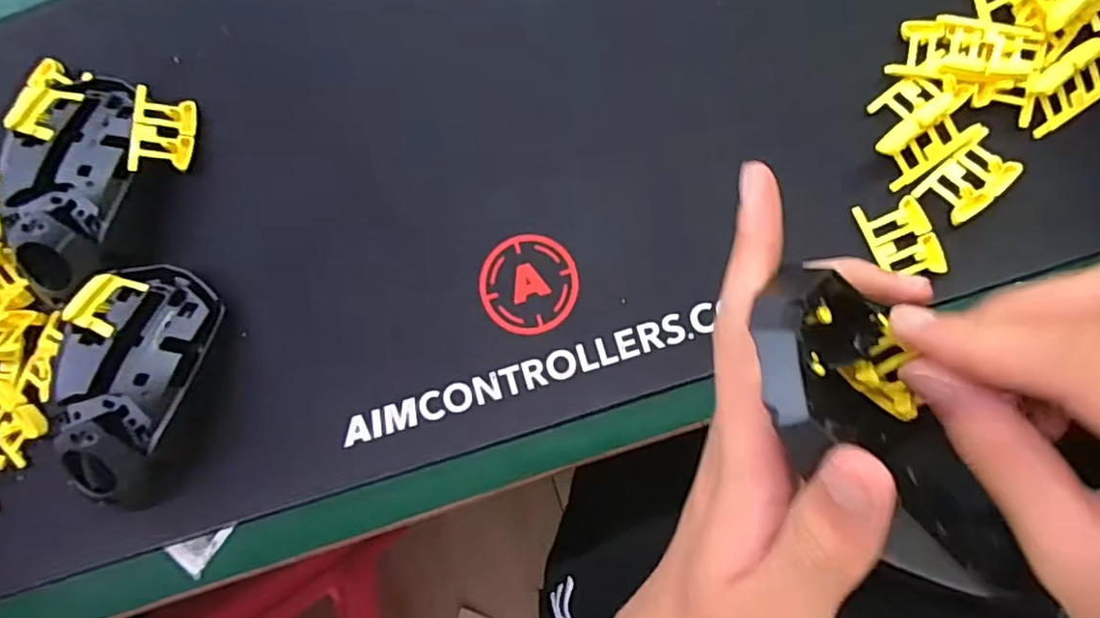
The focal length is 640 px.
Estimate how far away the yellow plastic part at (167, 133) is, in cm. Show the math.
Endpoints: (137, 85), (136, 170)
Real size ≈ 4.4 cm
Size in pixels = √((137 - 136)² + (170 - 85)²) = 85 px
Distance from the camera = focal length · real size / size in pixels = 640 · 4.4 / 85 = 33.1 cm
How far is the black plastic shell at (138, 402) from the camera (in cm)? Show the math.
Endpoints: (184, 269), (90, 499)
Real size ≈ 12.0 cm
Size in pixels = √((184 - 90)² + (499 - 269)²) = 248 px
Distance from the camera = focal length · real size / size in pixels = 640 · 12.0 / 248 = 31.0 cm
